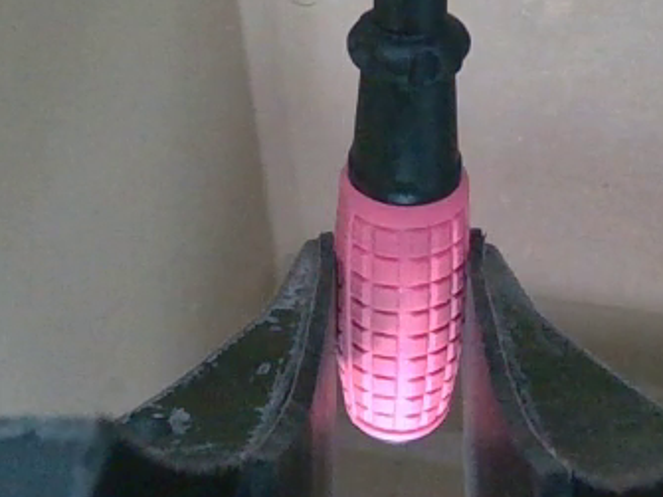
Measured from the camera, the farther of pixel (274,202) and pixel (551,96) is pixel (274,202).
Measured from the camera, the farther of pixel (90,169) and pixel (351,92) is pixel (351,92).
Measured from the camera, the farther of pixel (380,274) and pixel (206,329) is pixel (206,329).
